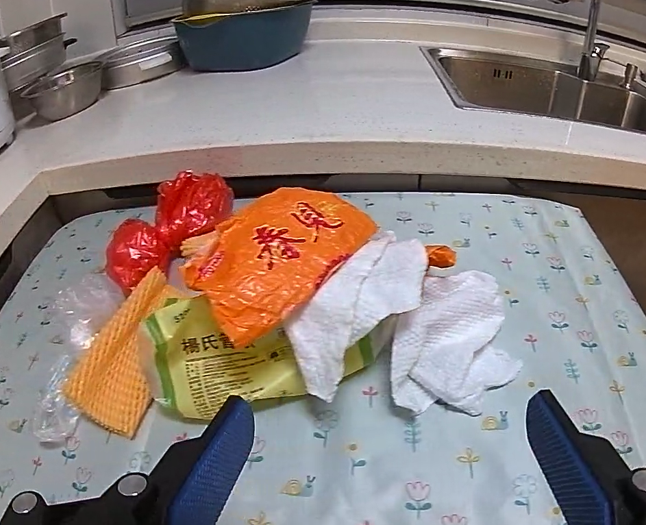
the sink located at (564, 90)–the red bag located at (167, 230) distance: 89 cm
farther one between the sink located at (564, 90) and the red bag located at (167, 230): the sink
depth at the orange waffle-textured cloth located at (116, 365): 29 cm
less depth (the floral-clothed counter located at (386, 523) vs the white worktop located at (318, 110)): the floral-clothed counter
